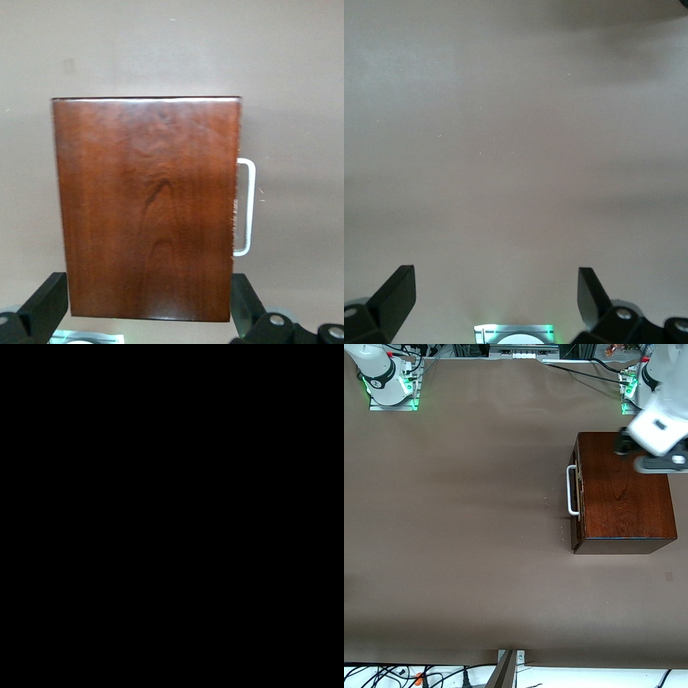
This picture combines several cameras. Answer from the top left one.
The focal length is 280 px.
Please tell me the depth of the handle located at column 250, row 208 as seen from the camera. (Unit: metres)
0.606 metres.

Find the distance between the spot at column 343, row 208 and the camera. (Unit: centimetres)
59.6 centimetres.

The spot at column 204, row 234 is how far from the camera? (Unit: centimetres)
40.2 centimetres.

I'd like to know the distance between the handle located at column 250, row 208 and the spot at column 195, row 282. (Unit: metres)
0.247 metres.

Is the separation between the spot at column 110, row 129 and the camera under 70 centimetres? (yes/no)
Yes.

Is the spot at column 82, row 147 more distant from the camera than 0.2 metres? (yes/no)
Yes.

